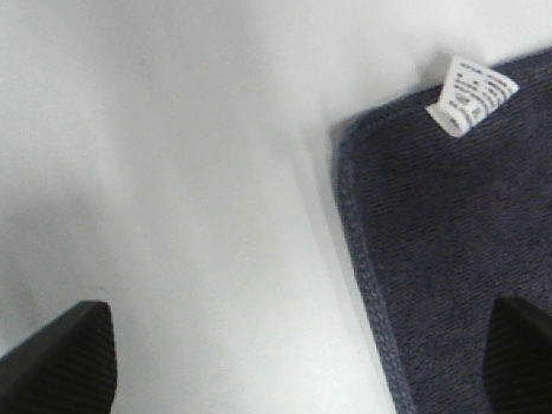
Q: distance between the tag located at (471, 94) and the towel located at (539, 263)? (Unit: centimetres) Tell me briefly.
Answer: They're about 7 centimeters apart.
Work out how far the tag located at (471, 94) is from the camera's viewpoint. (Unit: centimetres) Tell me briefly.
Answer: 17 centimeters.
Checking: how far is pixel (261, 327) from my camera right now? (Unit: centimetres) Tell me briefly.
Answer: It's about 18 centimeters away.
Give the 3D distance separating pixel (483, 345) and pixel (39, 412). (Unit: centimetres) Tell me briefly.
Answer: About 15 centimeters apart.
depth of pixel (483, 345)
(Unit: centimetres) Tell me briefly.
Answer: That's 20 centimeters.
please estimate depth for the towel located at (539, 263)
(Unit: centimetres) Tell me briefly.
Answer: Depth: 20 centimeters.
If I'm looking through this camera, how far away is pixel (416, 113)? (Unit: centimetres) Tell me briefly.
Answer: Somewhere near 18 centimeters.
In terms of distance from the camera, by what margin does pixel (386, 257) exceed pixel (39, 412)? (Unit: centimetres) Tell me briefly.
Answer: Approximately 10 centimeters.
